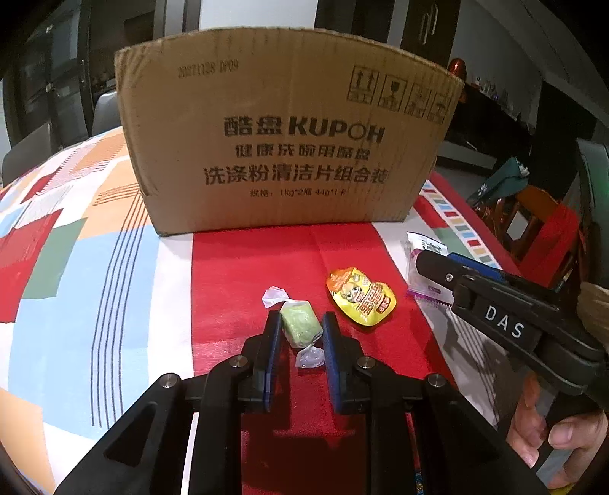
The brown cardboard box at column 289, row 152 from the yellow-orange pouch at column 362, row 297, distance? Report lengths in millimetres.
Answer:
About 101 mm, straight-line.
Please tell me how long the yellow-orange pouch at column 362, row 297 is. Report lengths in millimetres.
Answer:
Estimated 46 mm.
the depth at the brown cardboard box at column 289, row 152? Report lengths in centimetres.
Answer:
About 13.9 cm.
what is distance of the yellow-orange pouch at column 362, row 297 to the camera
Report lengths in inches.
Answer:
Roughly 5.4 in from the viewpoint.
